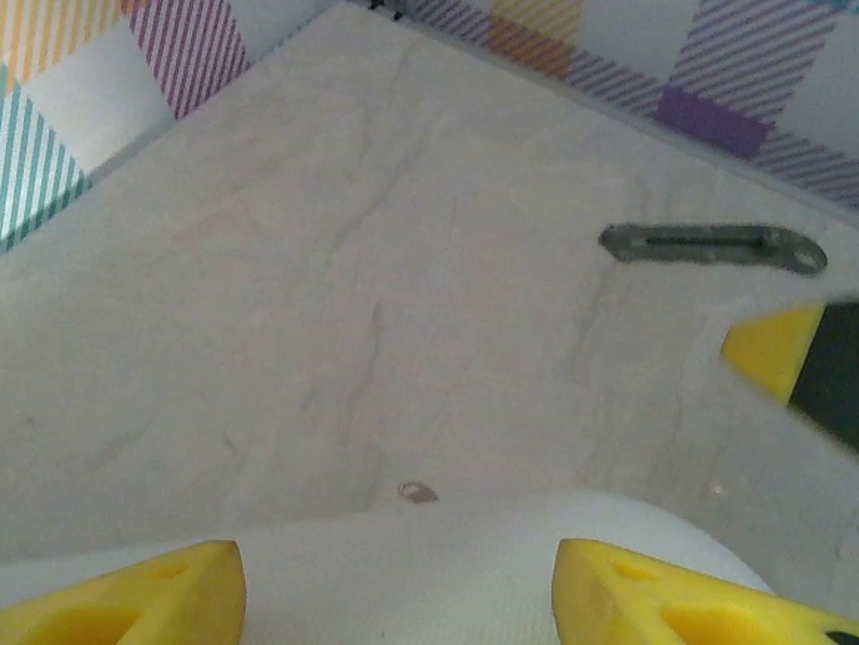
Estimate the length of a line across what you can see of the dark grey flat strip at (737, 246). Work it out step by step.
Physical size ≈ 13.8 cm
Edges: (601, 236), (825, 253)
Size in pixels = sqrt((825 - 601)^2 + (253 - 236)^2) = 225 px
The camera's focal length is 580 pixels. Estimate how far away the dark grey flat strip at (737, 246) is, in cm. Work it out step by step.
Distance from the camera = focal length * physical size / size in pixels = 580 * 13.8 / 225 = 35.6 cm
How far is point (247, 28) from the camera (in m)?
0.488
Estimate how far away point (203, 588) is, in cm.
7.6
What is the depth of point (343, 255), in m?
0.392
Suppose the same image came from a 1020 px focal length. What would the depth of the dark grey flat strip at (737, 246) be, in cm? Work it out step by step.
Distance from the camera = focal length * physical size / size in pixels = 1020 * 13.8 / 225 = 62.6 cm
